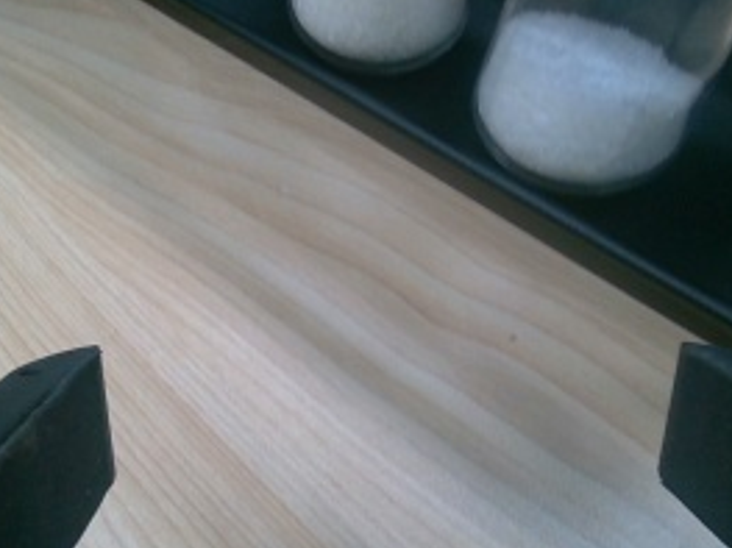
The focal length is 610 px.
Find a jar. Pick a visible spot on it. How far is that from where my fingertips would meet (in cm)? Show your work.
Where the fingertips would meet: pixel (375, 361), depth ≈ 11.2 cm
Jar: pixel (605, 59), depth ≈ 15.3 cm
Ahead = object depth − fingertip depth = 15.3 − 11.2 = 4.1 cm
Right of the fingertips ≈ 6.2 cm
Down from the fingertips ≈ -7.4 cm
Straight-line distance = √(ahead² + right² + down²) = √(4.1² + 6.2² + (-7.4)²) = 10.5 cm
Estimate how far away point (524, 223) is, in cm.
19.3
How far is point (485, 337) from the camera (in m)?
0.174
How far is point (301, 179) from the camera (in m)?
0.206
